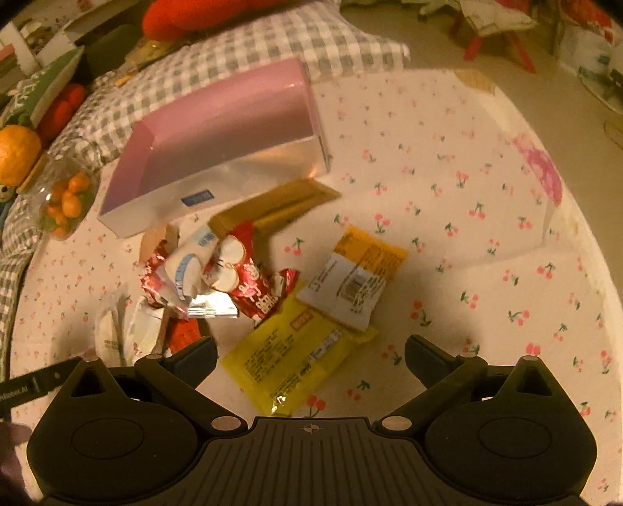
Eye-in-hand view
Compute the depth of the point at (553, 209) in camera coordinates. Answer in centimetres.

About 18.9 cm

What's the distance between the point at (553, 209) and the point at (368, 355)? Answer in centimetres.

About 21.0 cm

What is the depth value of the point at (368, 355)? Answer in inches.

About 7.2 in

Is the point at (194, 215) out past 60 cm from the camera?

No

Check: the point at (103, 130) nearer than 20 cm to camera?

No

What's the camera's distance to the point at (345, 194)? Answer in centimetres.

About 24.3 cm

